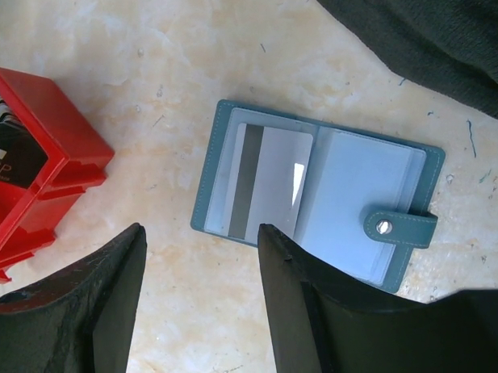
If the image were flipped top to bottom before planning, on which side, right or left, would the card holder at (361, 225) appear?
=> right
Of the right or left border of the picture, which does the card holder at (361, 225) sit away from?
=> left
